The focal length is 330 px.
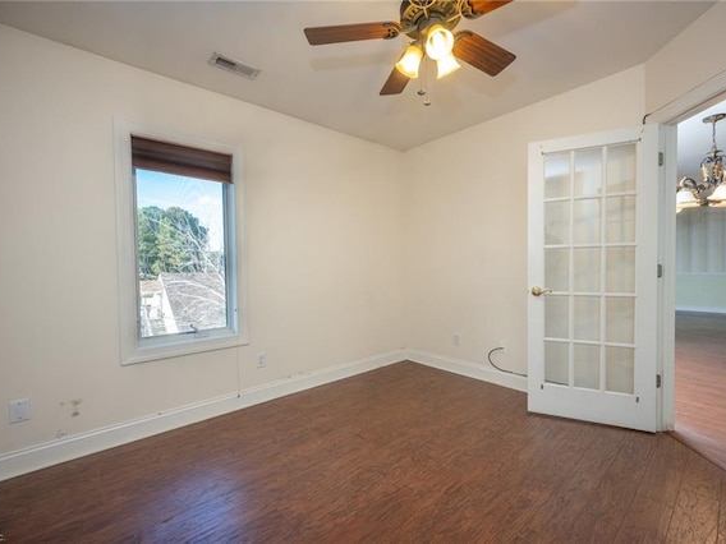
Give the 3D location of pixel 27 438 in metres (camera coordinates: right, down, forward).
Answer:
(-2.03, 1.01, 2.02)

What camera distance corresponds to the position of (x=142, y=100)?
7.90ft

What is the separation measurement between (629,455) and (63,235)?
12.6 feet

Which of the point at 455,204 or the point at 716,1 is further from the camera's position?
the point at 455,204

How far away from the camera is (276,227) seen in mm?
3101

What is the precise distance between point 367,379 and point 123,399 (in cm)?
209

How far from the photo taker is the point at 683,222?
7948mm

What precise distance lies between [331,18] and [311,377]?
291 centimetres

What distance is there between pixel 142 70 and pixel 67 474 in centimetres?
270

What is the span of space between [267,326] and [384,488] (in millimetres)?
1741

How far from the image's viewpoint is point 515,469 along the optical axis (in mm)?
1902

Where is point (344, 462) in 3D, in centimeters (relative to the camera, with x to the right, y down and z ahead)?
(-11, 118, 202)

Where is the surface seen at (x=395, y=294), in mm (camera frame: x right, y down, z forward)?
(416, 284, 4129)

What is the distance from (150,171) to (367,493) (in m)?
2.65

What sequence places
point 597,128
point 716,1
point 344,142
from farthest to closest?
point 344,142 → point 597,128 → point 716,1

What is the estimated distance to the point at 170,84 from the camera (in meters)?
2.53

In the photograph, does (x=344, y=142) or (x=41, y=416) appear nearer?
(x=41, y=416)

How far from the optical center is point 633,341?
7.68 feet

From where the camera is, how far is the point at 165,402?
2498 millimetres

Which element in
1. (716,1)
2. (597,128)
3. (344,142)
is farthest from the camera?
(344,142)

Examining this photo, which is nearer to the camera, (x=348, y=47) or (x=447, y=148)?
(x=348, y=47)

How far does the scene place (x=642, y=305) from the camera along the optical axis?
2272 millimetres

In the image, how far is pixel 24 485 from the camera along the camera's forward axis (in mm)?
1881
